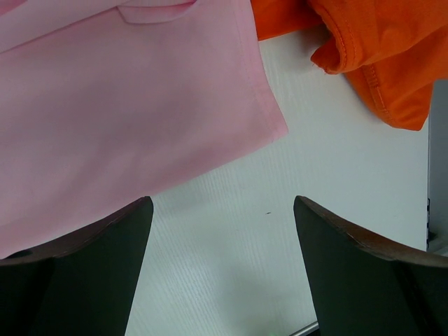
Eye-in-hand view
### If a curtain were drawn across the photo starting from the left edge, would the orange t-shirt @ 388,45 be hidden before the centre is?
no

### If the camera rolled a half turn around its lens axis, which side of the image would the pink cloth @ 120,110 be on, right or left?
right

